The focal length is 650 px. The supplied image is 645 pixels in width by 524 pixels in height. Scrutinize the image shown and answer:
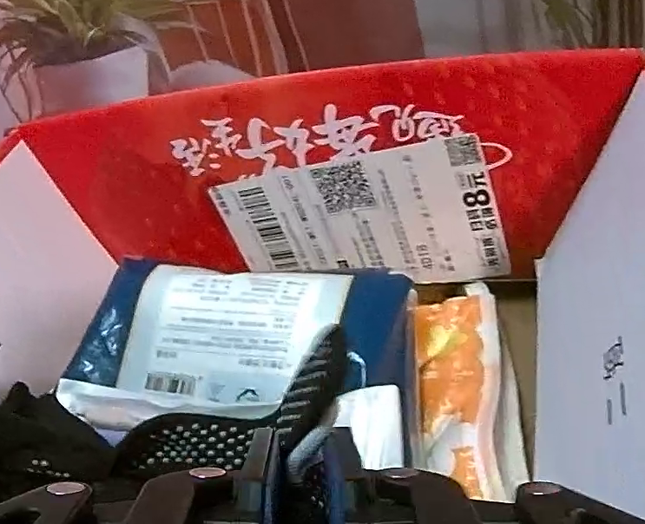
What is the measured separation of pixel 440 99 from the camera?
0.258 m

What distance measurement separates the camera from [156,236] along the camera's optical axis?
34.6 centimetres

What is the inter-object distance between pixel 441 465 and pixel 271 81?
0.171 metres

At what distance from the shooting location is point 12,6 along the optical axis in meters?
0.586

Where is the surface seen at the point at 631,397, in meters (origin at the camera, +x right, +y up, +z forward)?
(0.091, -0.039, 0.172)

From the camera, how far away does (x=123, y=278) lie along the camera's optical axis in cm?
29.4

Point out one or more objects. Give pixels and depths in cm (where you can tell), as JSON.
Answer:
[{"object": "orange packet", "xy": [453, 362], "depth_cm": 26.4}, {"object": "red box", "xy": [332, 93], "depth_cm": 26.8}, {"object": "glove", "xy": [193, 440]}]

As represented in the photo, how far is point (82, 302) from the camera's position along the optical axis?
0.342 metres

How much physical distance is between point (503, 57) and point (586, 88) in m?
0.036

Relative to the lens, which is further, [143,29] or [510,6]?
[143,29]

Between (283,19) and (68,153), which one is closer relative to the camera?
(68,153)

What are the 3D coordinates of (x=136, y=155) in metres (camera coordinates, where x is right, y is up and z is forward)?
(-0.092, 0.054, 0.312)

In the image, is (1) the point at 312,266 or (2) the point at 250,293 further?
(1) the point at 312,266

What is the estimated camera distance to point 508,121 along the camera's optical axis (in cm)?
25.6

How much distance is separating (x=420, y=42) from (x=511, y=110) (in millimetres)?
301

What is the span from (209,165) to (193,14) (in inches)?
12.43

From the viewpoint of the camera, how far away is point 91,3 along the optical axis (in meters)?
0.568

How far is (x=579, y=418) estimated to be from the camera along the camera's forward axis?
20.4 cm
